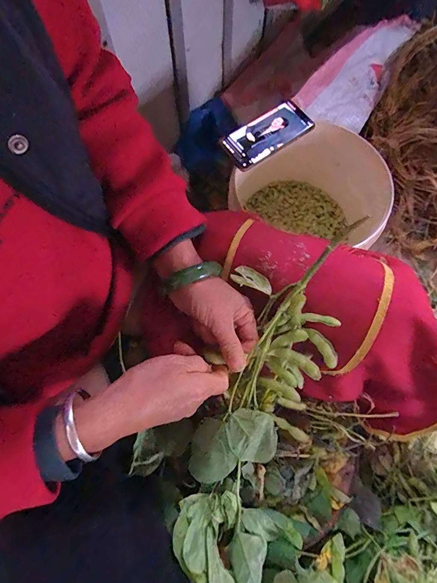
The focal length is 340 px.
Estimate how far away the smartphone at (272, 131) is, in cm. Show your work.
Opposite edges: (230, 157), (304, 113)
Physical size parallel to the image plane ≈ 15.0 cm
Size in pixels = sqrt((304 - 230)^2 + (157 - 113)^2) = 86 px
Distance from the camera = focal length * physical size / size in pixels = 340 * 15.0 / 86 = 59.3 cm
